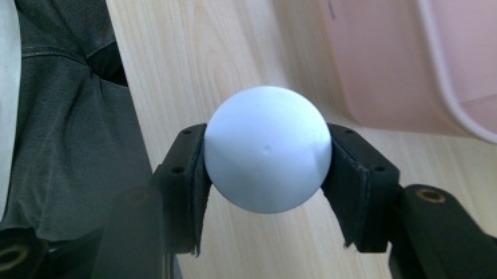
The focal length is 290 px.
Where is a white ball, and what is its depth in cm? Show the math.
Pixel: (267, 139)
Endpoints: (205, 150), (330, 150)
Span in pixels = 330 - 205 = 125 px
Real span ≈ 3.9 cm
Depth = focal length * real span / span in pixels = 290 * 3.9 / 125 = 9.0 cm
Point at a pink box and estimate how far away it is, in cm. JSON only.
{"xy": [425, 26], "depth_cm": 9.1}
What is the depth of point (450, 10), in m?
0.211
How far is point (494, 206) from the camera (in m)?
0.212
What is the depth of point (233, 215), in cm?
22.9
